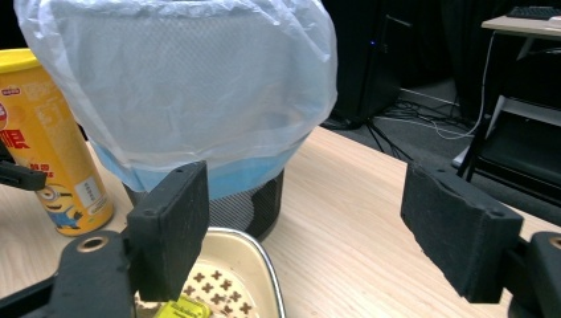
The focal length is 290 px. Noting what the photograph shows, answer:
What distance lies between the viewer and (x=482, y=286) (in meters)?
0.068

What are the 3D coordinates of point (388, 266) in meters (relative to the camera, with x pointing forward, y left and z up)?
(0.338, -0.128, -0.128)

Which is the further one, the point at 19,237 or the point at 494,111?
the point at 494,111

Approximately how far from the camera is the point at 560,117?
1477 mm

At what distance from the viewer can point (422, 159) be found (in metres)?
1.659

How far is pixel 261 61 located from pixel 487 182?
1.736m

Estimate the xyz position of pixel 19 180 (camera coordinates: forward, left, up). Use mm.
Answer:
(290, 265, -23)

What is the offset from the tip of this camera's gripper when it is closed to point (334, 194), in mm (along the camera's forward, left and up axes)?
(332, -75, -48)

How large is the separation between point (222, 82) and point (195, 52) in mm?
25

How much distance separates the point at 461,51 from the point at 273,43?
6.827ft

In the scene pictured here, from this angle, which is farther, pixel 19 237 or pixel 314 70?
pixel 19 237

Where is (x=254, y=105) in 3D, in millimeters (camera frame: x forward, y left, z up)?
(204, 18, 38)

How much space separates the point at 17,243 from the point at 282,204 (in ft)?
1.105

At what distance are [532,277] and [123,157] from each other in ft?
0.785

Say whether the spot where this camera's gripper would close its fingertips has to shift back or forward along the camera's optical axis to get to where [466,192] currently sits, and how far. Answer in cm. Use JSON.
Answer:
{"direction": "back", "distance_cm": 3.9}

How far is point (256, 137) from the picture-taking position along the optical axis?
0.217 m

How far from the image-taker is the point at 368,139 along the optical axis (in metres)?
1.830

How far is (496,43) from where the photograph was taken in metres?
1.629

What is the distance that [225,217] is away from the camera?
0.974 feet

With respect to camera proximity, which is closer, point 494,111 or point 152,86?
point 152,86

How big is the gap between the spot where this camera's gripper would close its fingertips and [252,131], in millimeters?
109

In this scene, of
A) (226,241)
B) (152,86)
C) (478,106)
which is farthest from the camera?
(478,106)

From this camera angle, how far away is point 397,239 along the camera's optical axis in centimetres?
37.3

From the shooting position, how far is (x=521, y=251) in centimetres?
6.5

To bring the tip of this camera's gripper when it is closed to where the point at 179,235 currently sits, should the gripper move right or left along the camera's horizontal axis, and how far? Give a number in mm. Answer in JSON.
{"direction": "left", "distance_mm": 35}

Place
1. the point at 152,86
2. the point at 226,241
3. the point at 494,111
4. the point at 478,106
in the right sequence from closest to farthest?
the point at 152,86 < the point at 226,241 < the point at 494,111 < the point at 478,106

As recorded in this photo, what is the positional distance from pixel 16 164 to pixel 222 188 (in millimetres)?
233
